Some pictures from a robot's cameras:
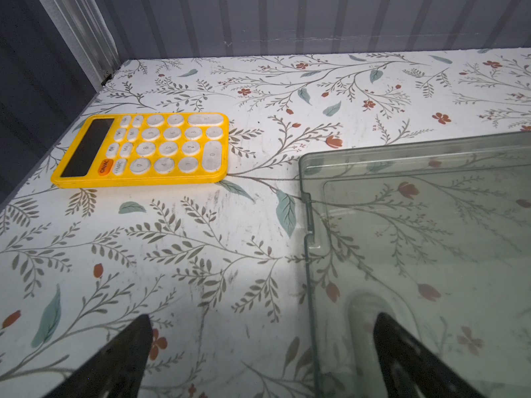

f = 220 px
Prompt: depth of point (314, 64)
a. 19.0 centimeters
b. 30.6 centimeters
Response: b. 30.6 centimeters

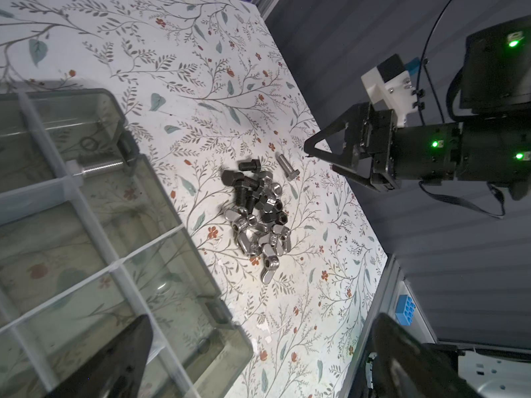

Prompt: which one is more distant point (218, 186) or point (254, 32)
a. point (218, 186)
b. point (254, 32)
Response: b. point (254, 32)

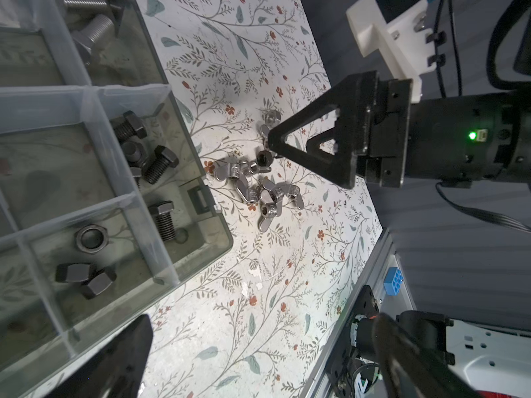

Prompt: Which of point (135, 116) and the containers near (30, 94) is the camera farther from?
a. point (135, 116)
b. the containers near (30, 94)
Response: a. point (135, 116)

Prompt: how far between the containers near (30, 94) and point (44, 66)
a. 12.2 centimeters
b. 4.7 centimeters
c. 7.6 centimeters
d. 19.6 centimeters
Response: c. 7.6 centimeters

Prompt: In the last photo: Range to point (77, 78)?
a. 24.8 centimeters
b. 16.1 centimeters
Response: b. 16.1 centimeters

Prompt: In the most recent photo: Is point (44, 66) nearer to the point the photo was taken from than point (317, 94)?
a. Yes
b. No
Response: a. Yes

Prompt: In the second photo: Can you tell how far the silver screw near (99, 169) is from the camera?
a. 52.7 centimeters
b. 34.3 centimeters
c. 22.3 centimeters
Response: c. 22.3 centimeters

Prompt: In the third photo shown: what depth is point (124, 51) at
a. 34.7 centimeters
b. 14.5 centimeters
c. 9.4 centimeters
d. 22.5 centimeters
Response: d. 22.5 centimeters

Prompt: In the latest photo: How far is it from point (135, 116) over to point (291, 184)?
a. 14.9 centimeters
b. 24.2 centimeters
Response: b. 24.2 centimeters

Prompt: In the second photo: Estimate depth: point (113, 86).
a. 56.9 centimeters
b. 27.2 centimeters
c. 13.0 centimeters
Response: b. 27.2 centimeters

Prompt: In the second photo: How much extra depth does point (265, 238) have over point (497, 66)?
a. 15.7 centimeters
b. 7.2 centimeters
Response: a. 15.7 centimeters

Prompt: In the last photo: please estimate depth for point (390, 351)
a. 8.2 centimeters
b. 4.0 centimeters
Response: a. 8.2 centimeters

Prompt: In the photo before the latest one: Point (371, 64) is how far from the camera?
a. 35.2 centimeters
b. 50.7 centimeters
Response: b. 50.7 centimeters

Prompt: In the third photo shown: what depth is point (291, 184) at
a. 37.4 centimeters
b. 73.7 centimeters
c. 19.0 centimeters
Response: a. 37.4 centimeters

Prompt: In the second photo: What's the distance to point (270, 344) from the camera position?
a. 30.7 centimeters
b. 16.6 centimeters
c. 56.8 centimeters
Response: a. 30.7 centimeters

